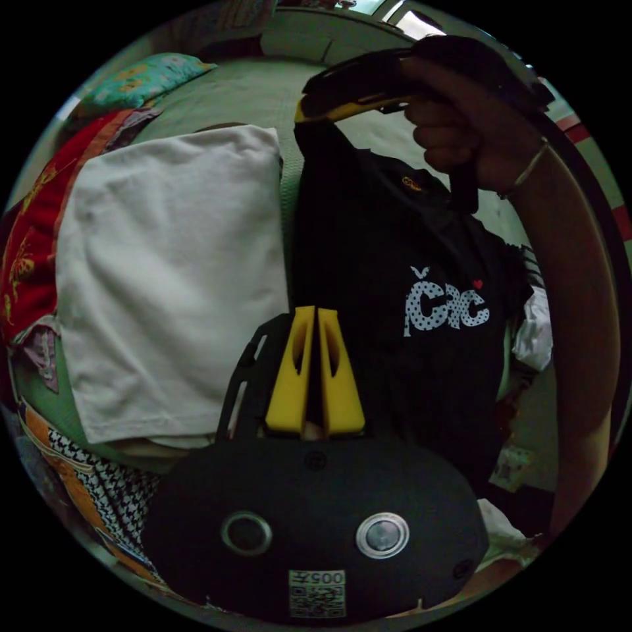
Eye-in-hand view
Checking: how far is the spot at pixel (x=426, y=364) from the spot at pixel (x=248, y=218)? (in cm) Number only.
38.3

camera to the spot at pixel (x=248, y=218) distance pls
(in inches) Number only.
7.1

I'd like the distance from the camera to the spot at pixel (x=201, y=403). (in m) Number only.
0.154

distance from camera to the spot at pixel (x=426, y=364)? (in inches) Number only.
12.7

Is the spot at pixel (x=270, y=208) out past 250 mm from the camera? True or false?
False

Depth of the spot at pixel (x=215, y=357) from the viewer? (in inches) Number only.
6.0

